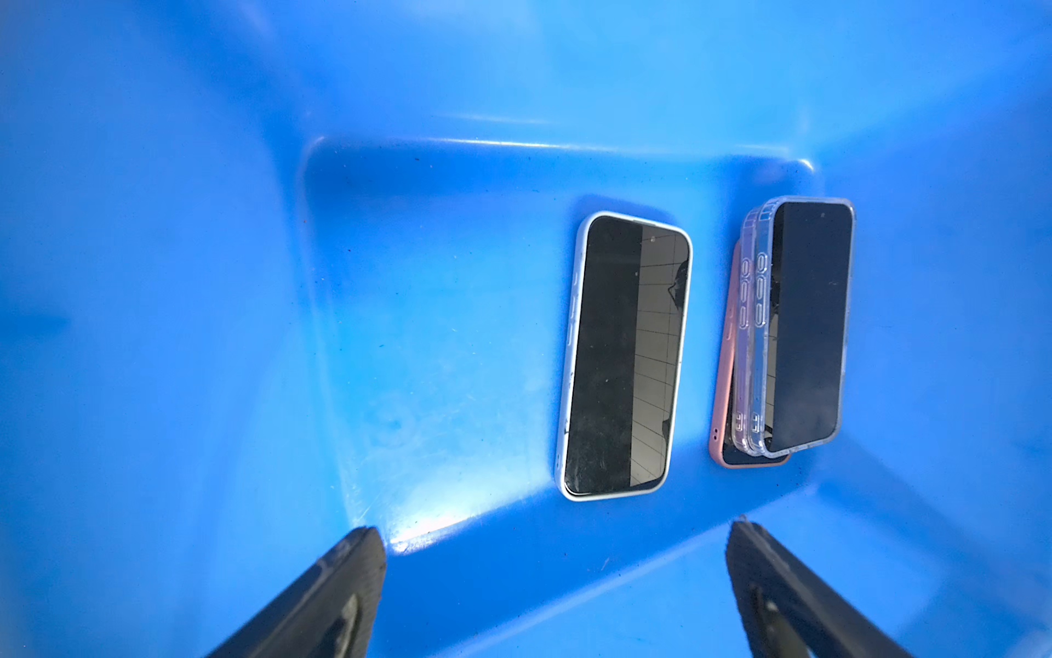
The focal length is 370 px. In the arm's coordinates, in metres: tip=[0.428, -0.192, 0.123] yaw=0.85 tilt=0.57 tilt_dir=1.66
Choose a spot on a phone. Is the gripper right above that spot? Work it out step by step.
Phone: pixel (630, 293)
Going straight down, the gripper lands at: (458, 421)
Error right in the image: about 0.099 m
Error up in the image: about 0.062 m
Image right, in the arm's axes = (cos(yaw), sin(yaw)) = (cos(0.85), sin(0.85)) = (0.660, 0.751)
Image up, in the arm's axes = (-sin(yaw), cos(yaw)) = (-0.751, 0.660)
Move = error right * image right + error up * image up = 0.099 * (0.660, 0.751) + 0.062 * (-0.751, 0.660) = (0.019, 0.115) m
New position = tip + move = (0.428, -0.192) + (0.019, 0.115) = (0.447, -0.077) m
Distance to move = sqrt(0.019^2 + 0.115^2) = 0.117 m
Lined up (within 0.02 m)? 0.117 >= 0.02, so no
